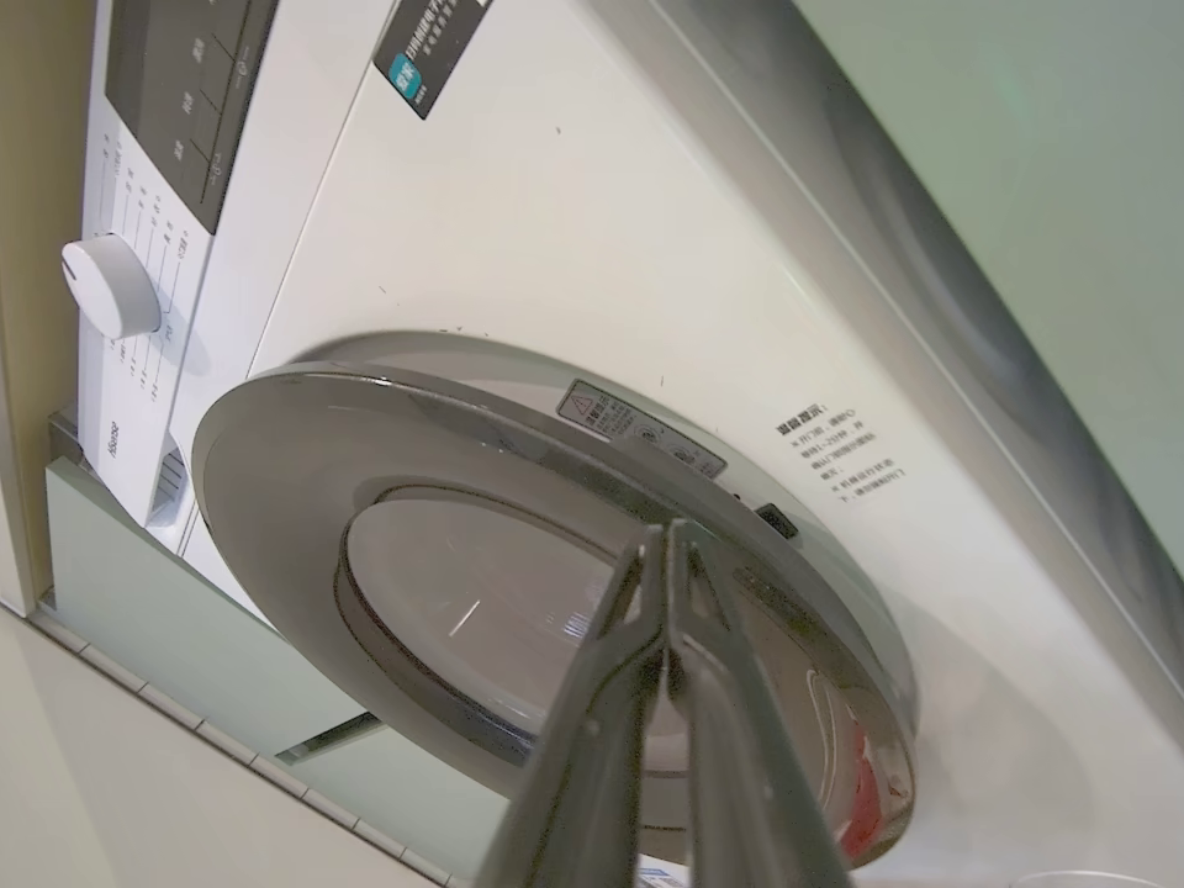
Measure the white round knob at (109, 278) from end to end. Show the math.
True span ≈ 5.4 cm
Opposite edges: (95, 236), (129, 338)
Span in the image = √((129 − 95)² + (338 − 236)²) = 108 px
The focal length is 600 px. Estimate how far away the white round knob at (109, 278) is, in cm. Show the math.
Depth = focal length × true span / span in the image = 600 × 5.4 / 108 = 30.0 cm
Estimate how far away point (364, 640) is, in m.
0.473
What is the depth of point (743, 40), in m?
0.174
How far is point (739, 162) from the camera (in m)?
0.183
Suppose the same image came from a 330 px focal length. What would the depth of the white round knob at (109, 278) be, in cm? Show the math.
Depth = focal length × true span / span in the image = 330 × 5.4 / 108 = 16.5 cm
